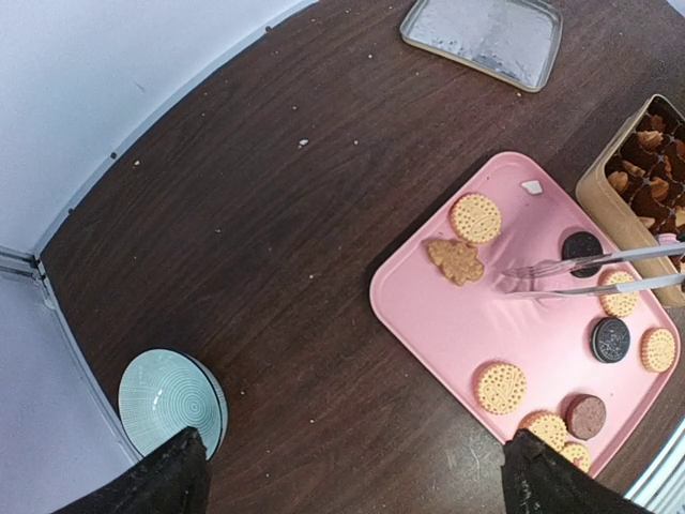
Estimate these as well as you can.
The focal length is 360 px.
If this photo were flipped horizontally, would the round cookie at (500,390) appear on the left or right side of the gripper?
left
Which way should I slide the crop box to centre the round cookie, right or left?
right
